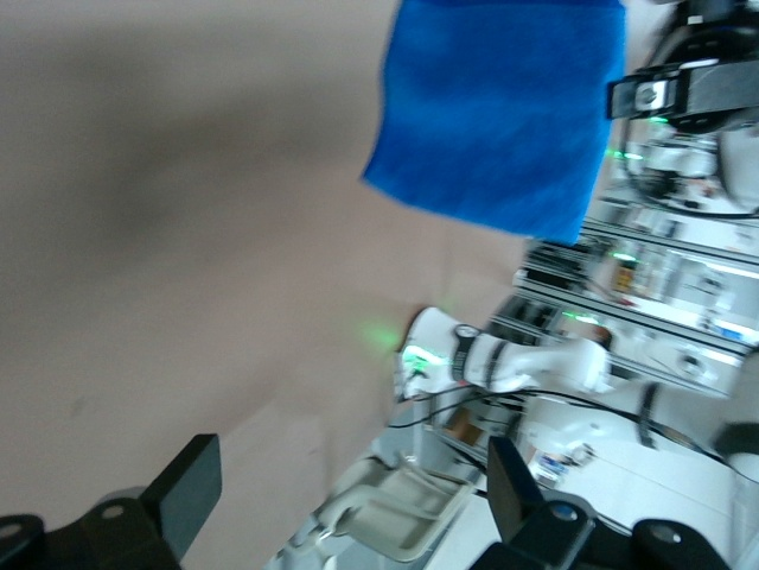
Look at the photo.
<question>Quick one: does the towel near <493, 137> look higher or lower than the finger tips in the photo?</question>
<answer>higher</answer>
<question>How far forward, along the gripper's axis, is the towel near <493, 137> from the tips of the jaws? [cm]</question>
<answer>18.4cm</answer>
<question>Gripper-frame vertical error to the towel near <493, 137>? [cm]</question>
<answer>up by 15.8cm</answer>
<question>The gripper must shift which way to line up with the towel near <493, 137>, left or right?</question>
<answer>right</answer>
